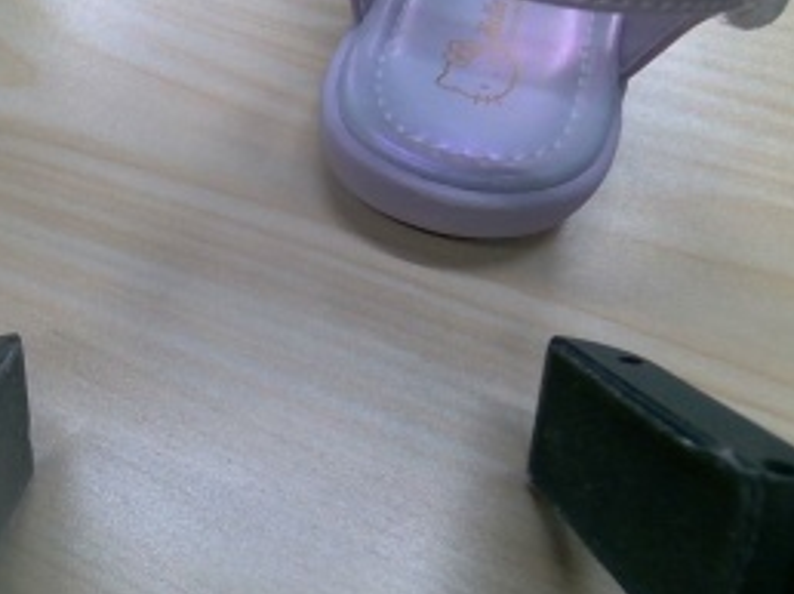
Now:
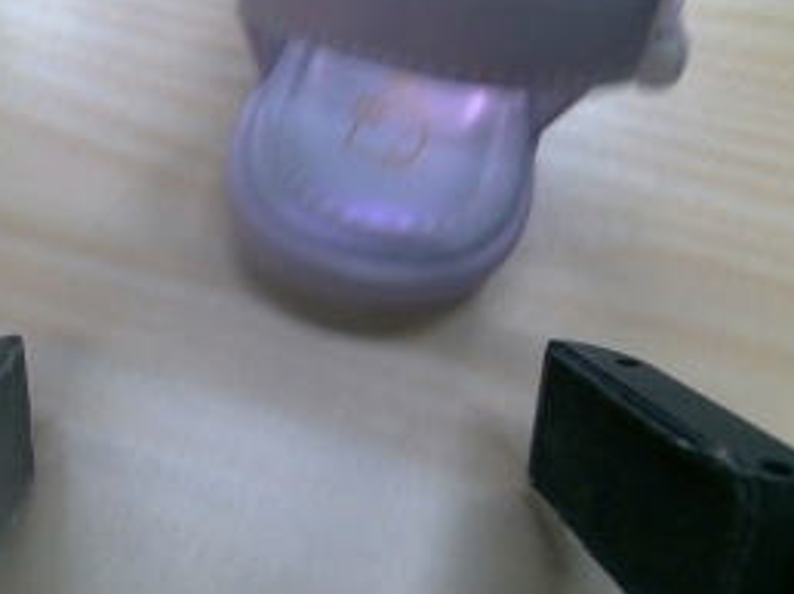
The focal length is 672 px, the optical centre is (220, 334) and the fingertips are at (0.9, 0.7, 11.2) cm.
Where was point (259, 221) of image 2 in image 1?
[352, 149]
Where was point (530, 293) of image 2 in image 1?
[608, 237]
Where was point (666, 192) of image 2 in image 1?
[751, 147]
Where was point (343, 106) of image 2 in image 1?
[435, 47]
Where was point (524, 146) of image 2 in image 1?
[613, 87]
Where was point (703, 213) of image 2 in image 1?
[789, 166]
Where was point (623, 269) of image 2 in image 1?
[703, 215]
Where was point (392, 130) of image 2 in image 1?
[482, 72]
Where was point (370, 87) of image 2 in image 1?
[462, 31]
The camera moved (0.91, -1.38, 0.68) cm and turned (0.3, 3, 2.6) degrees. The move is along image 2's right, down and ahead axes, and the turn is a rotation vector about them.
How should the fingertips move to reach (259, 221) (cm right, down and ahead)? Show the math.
Match in image 1: (352, 149)
Lens distortion: small
Without the rotation = (352, 149) rotated by (-0.3, -3, -2.6) degrees = (307, 149)
Parallax in y = 149 − 221 = -72 px
Pixels from centre = 149 − 334 = -185 px
Depth = (focal length × move down − pixels from centre × move ahead) ÷ parallax = (672 × (-1.38) − (-185) × 0.68) ÷ (-72) = (-927.36 − (-125.8)) ÷ (-72) = -801.56 ÷ (-72) = 11.1 cm
Right of the camera = (x − centre x) × depth ÷ focal length = (259 − 220) × 11.1 ÷ 672 = 0.6 cm
Down from the camera = (y − centre y) × depth ÷ focal length = (221 − 334) × 11.1 ÷ 672 = -1.9 cm
Offset = (right, down, depth) − fingertips = (0.6, -1.9, 11.1) − (0.9, 0.7, 11.2) = (-0.3, -2.6, -0.1) cm
Between the fingers? no
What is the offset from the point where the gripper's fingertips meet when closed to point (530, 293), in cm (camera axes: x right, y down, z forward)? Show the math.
Match in image 1: (608, 237)
Lens distortion: small
Without the rotation = (608, 237) rotated by (-0.3, -3, -2.6) degrees = (558, 227)
Parallax in y = 227 − 293 = -66 px
Pixels from centre = 227 − 334 = -107 px
Depth = (focal length × move down − pixels from centre × move ahead) ÷ parallax = (672 × (-1.38) − (-107) × 0.68) ÷ (-66) = (-927.36 − (-72.76)) ÷ (-66) = -854.6 ÷ (-66) = 12.9 cm
Right of the camera = (x − centre x) × depth ÷ focal length = (530 − 220) × 12.9 ÷ 672 = 6.0 cm
Down from the camera = (y − centre y) × depth ÷ focal length = (293 − 334) × 12.9 ÷ 672 = -0.8 cm
Offset = (right, down, depth) − fingertips = (6.0, -0.8, 12.9) − (0.9, 0.7, 11.2) = (5.1, -1.5, 1.7) cm
Between the fingers? no
